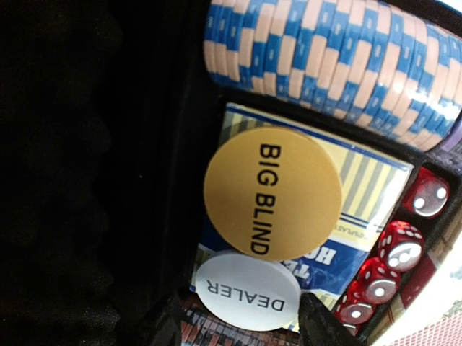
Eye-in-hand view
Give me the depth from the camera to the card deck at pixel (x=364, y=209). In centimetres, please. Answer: Roughly 7.3 centimetres.
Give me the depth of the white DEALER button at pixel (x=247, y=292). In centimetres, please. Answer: Roughly 9.4 centimetres.
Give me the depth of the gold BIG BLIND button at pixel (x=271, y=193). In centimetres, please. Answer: Roughly 7.8 centimetres.
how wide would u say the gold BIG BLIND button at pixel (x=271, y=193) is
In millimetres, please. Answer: It measures about 47 millimetres.
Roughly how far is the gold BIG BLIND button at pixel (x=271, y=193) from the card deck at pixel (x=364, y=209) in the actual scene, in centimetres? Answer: About 3.2 centimetres.
